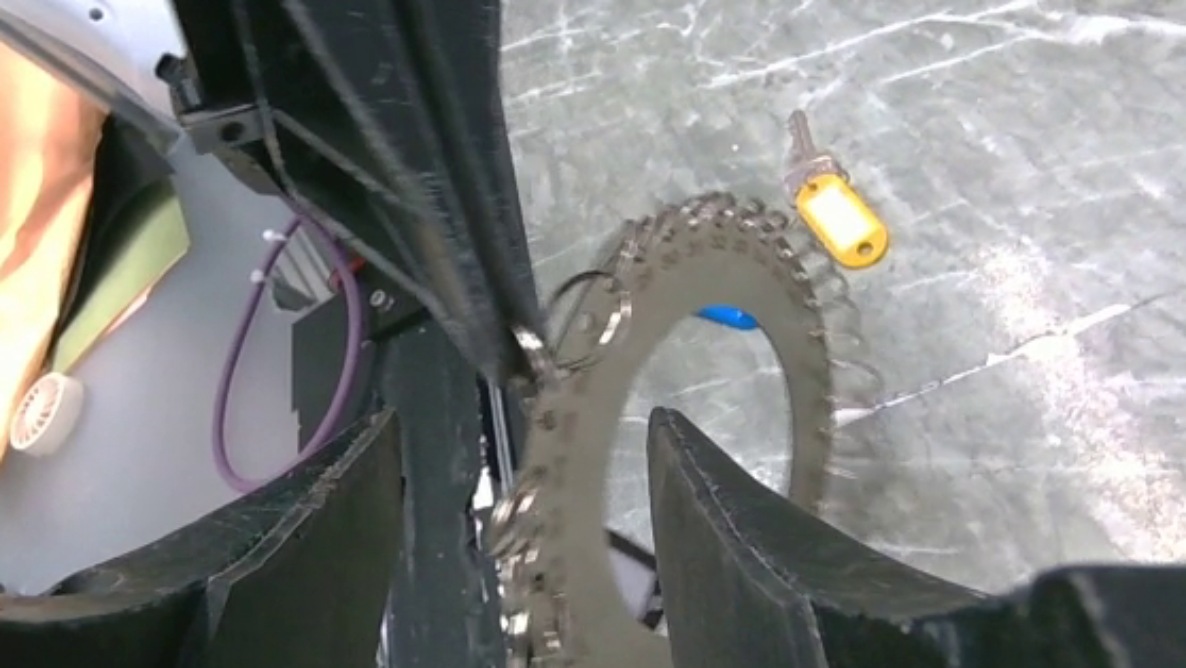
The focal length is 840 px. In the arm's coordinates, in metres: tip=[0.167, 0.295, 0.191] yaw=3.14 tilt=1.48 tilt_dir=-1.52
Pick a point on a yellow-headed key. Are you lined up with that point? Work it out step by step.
Yellow-headed key: pixel (836, 213)
Spot straight below the gripper: (825, 636)
Error right in the image ~ 0.036 m
Error up in the image ~ 0.160 m
Image right, in the arm's axes = (cos(yaw), sin(yaw)) = (cos(3.14), sin(3.14)) = (-1.000, 0.002)
Image up, in the arm's axes = (-sin(yaw), cos(yaw)) = (-0.002, -1.000)
Move = error right * image right + error up * image up = 0.036 * (-1.000, 0.002) + 0.160 * (-0.002, -1.000) = (-0.036, -0.160) m
Target = tip + move = (0.167, 0.295) + (-0.036, -0.160) = (0.131, 0.135) m
Distance to move = sqrt((-0.036)**2 + (-0.160)**2) = 0.164 m
Lined up (within 0.02 m)? 0.164 >= 0.02, so no
